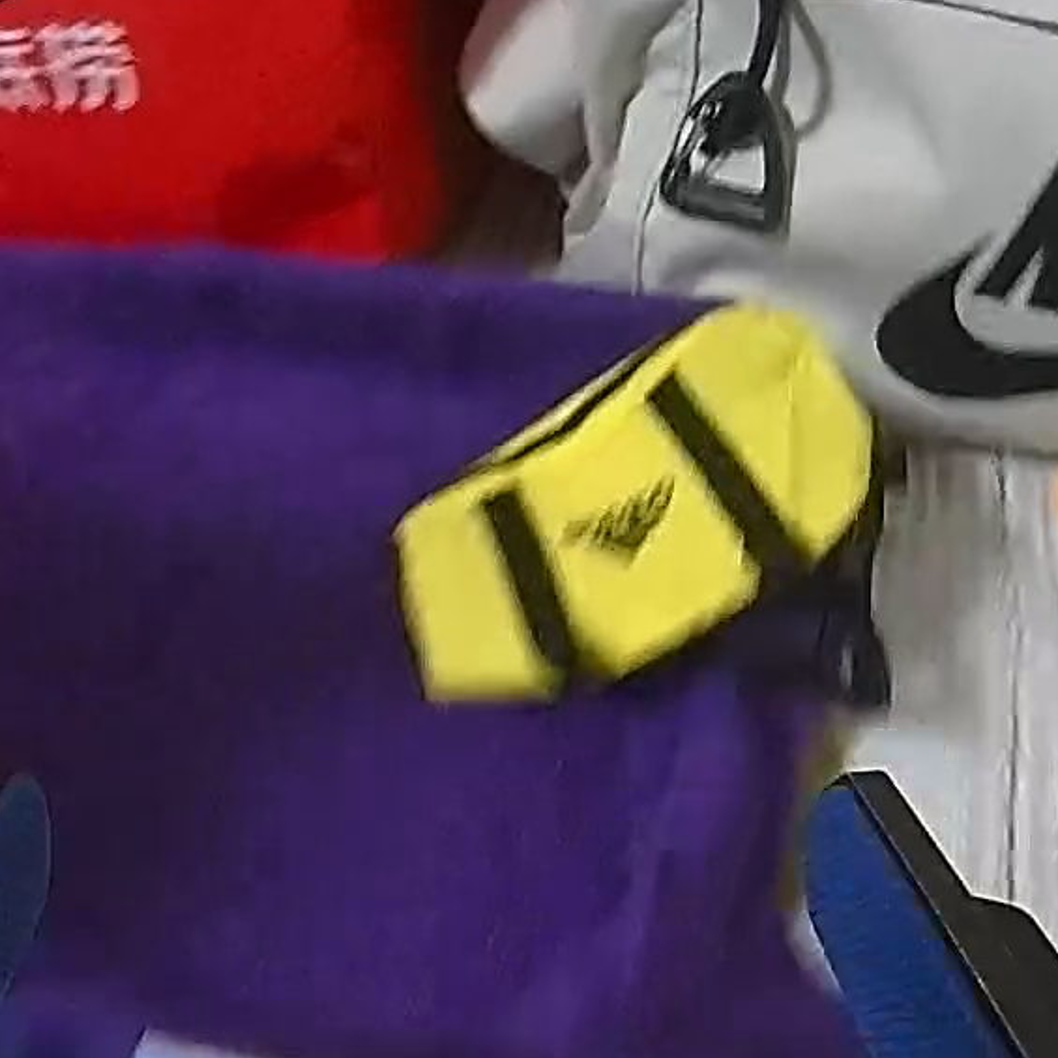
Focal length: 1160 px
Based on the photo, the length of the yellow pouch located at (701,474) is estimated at 4.2 inches.
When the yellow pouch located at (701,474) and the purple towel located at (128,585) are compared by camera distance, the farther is the purple towel.
